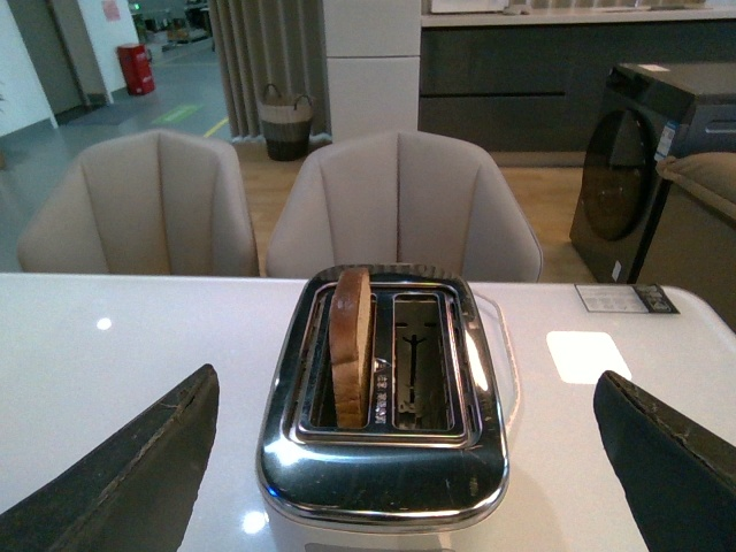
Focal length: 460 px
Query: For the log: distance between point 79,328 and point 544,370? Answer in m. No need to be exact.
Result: 0.67 metres
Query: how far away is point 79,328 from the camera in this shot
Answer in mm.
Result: 679 millimetres
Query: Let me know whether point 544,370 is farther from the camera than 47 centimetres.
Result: Yep
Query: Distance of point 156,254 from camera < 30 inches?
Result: Nope
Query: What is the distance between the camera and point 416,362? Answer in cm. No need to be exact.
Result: 44 centimetres
